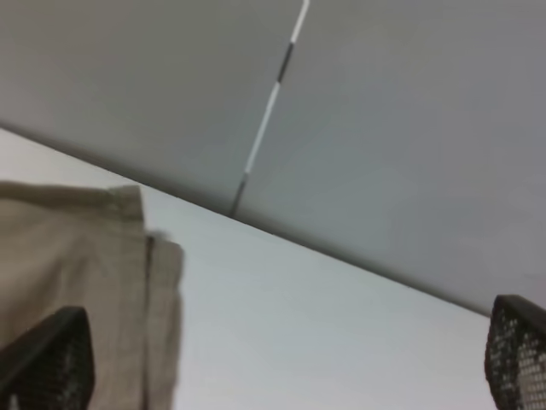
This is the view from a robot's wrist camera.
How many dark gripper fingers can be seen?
Two
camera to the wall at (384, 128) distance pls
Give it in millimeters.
Looks like 441 millimetres.
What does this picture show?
A folded khaki-coloured piece of fabric lies on a white surface in front of a grey upright panel or wall, with dark gripper fingers at the edges of the view.
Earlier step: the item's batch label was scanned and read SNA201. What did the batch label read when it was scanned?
The batch label read SNA201.
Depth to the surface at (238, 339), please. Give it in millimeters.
About 495 millimetres from the camera.
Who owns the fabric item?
I can't tell from the photo who owns it.
